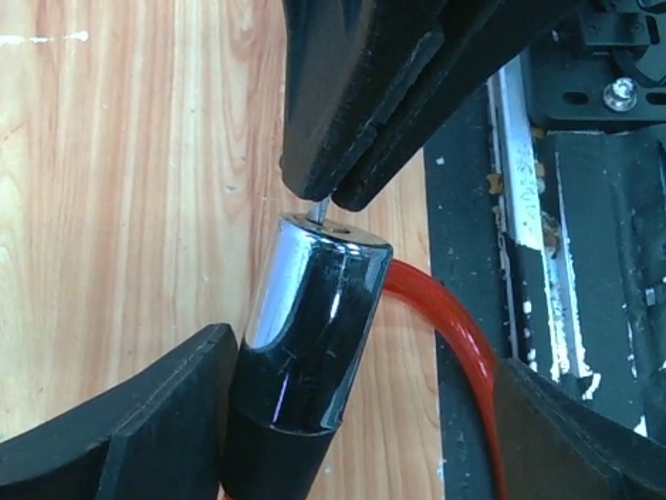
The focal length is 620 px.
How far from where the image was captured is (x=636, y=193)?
241mm

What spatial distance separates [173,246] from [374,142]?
15.4 cm

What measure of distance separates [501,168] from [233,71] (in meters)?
0.121

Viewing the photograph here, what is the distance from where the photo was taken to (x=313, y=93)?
4.10 inches

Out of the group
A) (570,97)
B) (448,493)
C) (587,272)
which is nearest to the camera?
(448,493)

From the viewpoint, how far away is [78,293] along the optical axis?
0.233 metres

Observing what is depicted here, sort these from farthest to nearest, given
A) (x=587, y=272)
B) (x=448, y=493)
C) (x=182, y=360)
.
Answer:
(x=587, y=272) > (x=448, y=493) > (x=182, y=360)

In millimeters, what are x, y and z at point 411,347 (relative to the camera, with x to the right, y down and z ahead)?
(29, 36, 221)

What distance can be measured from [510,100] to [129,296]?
17.4cm

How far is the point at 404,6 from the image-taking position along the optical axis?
2.99 inches

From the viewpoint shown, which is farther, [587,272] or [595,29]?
[595,29]

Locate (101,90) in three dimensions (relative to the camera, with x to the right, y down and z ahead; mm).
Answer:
(-97, -67, 267)

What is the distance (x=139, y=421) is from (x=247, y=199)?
157 millimetres

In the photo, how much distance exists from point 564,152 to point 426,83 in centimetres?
18.1

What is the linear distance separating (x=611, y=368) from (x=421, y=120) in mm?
162

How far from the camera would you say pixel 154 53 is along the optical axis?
27.3 centimetres

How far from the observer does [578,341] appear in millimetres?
220

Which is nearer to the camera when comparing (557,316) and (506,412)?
(506,412)

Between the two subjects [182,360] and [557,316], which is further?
[557,316]

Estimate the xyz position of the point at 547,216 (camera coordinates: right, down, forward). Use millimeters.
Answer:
(85, -13, 240)

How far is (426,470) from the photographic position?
205 mm

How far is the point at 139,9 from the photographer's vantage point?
283mm

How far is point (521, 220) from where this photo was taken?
240 millimetres
